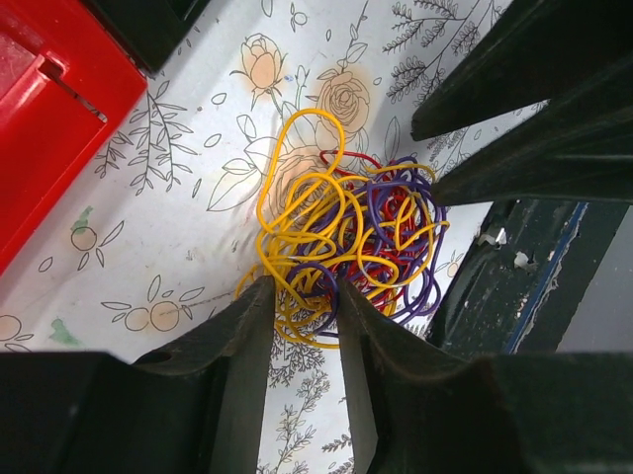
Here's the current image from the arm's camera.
[request] Is the spot at pixel column 497, row 86 more distant from the camera than 10 cm?
[reply] yes
[request] The spot at pixel column 358, row 388 farther than the spot at pixel column 217, row 421 by? [cm]
[reply] Looks like 2.5 cm.
[request] What's the z-distance of the spot at pixel column 86, row 135 from the camera? [cm]
[reply] The depth is 9.7 cm.
[request] How much is the distance from the spot at pixel column 551, row 202 to the spot at pixel column 497, row 86? [cm]
[reply] approx 15.7 cm
[request] Work out how far the spot at pixel column 374, row 344 is from the camera's viewpoint. [cm]
[reply] The depth is 8.4 cm.
